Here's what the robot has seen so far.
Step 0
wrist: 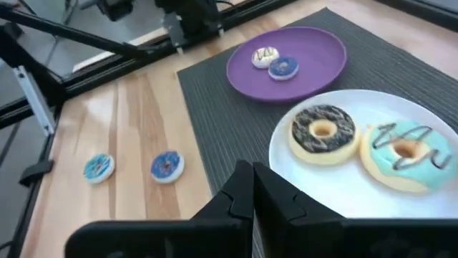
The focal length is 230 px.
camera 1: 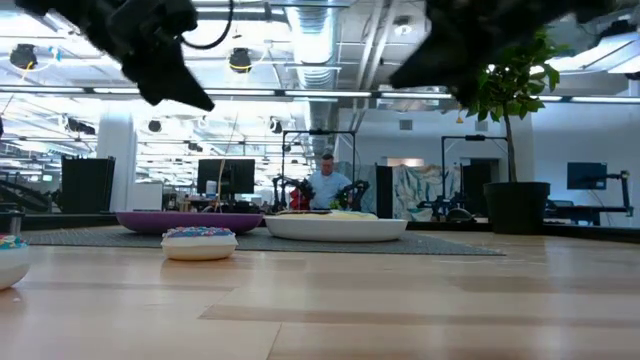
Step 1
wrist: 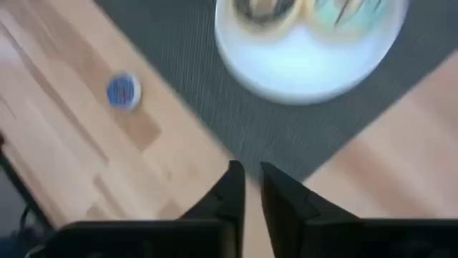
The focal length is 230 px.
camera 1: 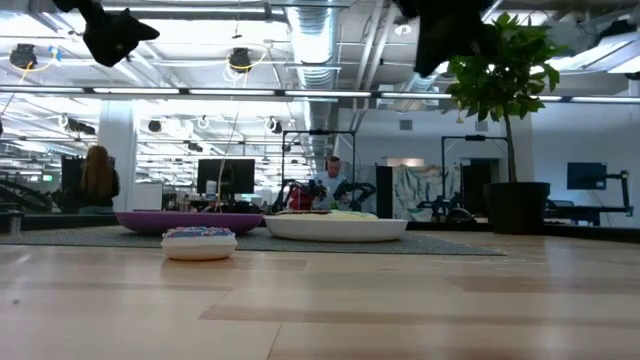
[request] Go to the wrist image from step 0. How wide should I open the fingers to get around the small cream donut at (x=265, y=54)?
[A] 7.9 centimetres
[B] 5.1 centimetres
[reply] [B] 5.1 centimetres
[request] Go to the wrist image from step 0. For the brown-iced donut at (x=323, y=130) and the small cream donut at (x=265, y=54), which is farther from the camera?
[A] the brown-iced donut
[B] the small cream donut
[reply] [B] the small cream donut
